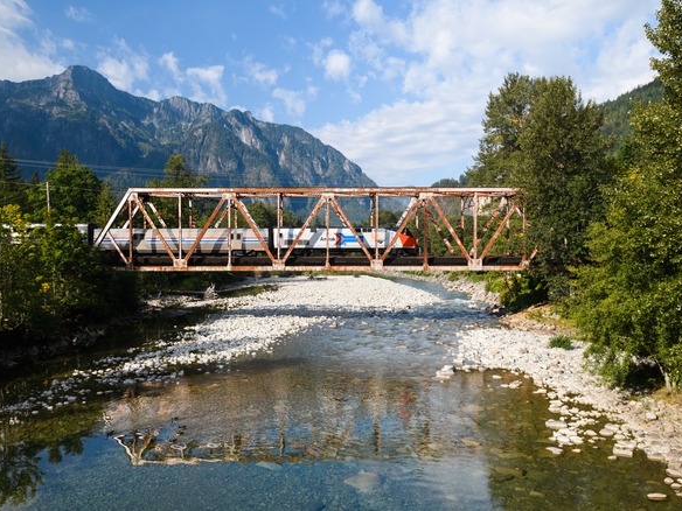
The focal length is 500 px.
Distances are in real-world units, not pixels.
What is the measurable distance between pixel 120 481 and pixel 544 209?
32.2 meters

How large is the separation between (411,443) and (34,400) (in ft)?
50.8

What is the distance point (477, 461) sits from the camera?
14454 millimetres

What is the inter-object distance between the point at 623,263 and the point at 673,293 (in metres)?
3.21

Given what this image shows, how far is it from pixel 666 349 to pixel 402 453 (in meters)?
8.71

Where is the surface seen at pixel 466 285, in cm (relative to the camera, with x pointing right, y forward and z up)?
(1647, 6668, -392)

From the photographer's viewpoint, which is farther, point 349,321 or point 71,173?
point 71,173

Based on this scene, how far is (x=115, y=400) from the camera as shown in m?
20.0

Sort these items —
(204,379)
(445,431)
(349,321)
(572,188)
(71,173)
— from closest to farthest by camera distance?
(445,431) < (204,379) < (572,188) < (349,321) < (71,173)

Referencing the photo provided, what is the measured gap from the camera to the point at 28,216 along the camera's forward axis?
1210 inches

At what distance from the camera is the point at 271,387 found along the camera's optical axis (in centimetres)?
2185

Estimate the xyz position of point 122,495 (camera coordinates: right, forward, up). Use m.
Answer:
(-5.57, 12.47, -6.10)

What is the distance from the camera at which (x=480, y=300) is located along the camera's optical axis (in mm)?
54256

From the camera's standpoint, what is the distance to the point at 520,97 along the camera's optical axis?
61060 millimetres

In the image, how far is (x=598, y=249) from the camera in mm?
20659

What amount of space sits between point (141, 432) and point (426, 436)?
31.1 ft

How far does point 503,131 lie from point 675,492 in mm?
55240

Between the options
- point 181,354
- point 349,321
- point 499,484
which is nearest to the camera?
point 499,484

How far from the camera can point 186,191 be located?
1448 inches

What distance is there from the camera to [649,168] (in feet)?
55.2

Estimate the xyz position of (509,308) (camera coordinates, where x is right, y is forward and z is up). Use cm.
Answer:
(1421, 4293, -449)

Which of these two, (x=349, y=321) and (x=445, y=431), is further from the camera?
(x=349, y=321)

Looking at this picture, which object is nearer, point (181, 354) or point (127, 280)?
point (181, 354)
